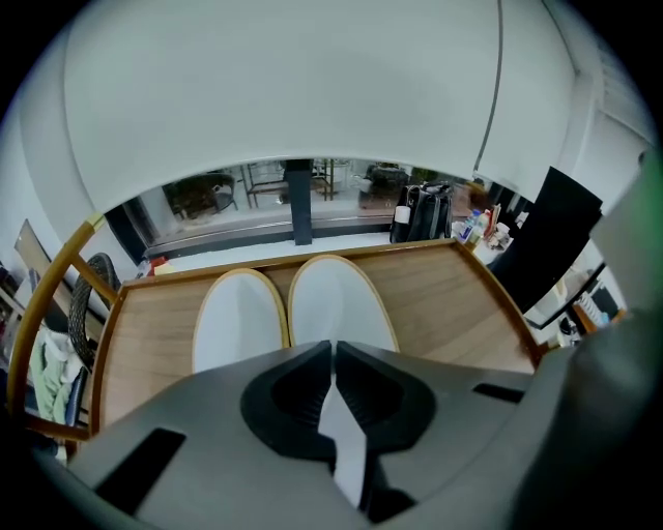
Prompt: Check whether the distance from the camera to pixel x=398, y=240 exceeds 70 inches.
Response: no

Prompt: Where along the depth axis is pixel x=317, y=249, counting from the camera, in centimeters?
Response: 69.3 centimeters

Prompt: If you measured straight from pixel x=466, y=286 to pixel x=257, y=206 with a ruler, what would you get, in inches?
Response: 36.2 inches

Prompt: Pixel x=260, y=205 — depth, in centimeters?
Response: 78.7 centimeters

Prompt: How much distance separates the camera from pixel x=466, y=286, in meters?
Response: 0.202 meters

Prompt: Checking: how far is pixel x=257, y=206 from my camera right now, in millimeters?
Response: 786 millimeters

